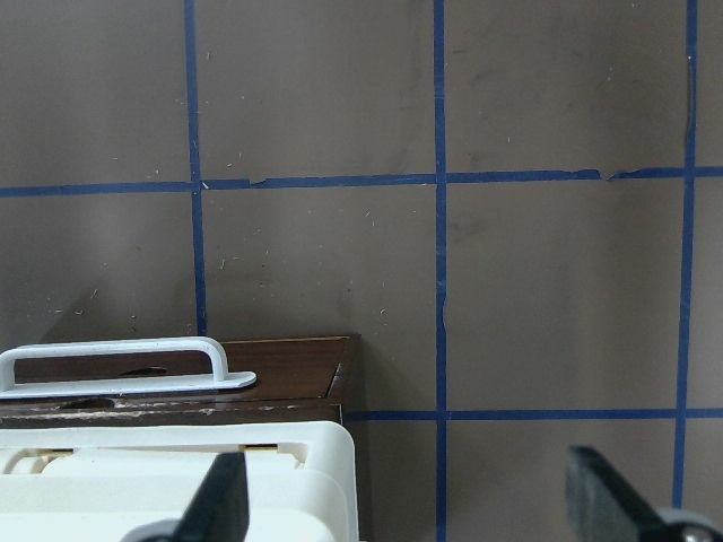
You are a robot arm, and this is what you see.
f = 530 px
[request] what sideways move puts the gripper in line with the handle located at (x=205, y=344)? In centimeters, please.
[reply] 13 cm to the left, approximately.
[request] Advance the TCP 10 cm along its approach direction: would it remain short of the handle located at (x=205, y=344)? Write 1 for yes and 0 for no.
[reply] 1
